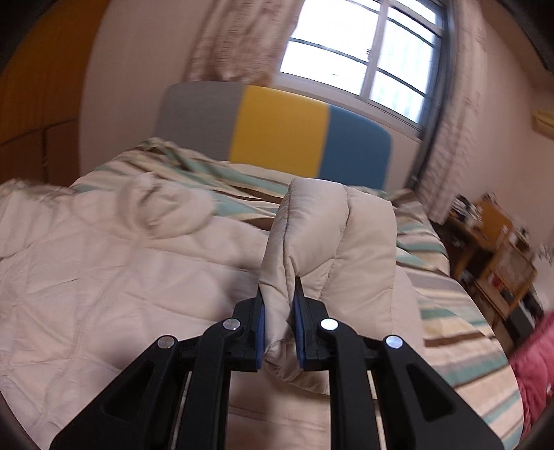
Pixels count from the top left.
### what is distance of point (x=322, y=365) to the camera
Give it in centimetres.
6.1

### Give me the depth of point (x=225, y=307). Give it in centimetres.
23.4

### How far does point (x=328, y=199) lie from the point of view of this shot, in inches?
5.2

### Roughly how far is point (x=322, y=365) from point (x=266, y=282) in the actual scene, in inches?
2.1

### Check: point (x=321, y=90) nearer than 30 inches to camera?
no

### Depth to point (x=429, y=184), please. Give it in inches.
40.9

